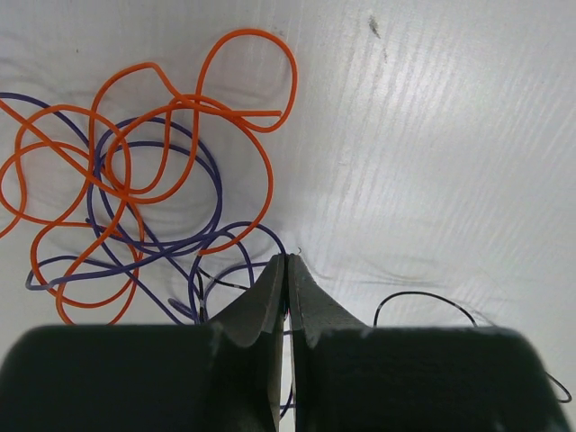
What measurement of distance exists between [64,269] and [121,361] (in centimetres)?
17.0

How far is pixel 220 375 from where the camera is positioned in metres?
0.036

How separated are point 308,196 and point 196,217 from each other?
51 mm

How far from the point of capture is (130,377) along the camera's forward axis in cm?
3.0

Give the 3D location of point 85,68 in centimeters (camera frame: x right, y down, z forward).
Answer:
(-7.0, -5.6, 12.5)

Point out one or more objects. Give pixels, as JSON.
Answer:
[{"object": "black strand", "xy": [432, 295]}]

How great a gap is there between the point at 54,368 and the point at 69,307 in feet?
0.605

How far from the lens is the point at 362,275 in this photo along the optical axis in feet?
0.583

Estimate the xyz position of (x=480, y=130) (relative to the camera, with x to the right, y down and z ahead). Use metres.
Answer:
(0.081, -0.039, 0.138)

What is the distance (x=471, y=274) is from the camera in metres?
0.178

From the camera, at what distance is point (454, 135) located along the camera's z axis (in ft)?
0.457

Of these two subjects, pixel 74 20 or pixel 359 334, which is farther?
pixel 74 20

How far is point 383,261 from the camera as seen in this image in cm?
17.3

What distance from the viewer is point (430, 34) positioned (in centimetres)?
12.0

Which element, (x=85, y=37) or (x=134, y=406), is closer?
(x=134, y=406)

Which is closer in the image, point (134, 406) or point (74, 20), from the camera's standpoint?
point (134, 406)

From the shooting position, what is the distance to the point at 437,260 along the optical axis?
173 mm

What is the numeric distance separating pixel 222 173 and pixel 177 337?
120 millimetres
